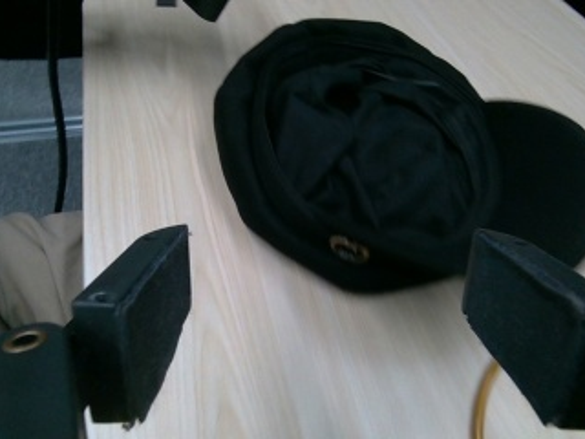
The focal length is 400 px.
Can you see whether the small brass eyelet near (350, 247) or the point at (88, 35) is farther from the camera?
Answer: the point at (88, 35)
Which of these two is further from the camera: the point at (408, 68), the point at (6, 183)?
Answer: the point at (6, 183)
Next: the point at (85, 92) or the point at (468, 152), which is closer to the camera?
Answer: the point at (468, 152)
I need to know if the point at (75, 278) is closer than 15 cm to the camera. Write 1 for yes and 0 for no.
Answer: 0
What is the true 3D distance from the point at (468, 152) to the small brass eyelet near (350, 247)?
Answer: around 11.8 cm
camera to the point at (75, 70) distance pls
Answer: around 119.3 cm
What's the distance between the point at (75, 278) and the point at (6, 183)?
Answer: around 86.5 cm
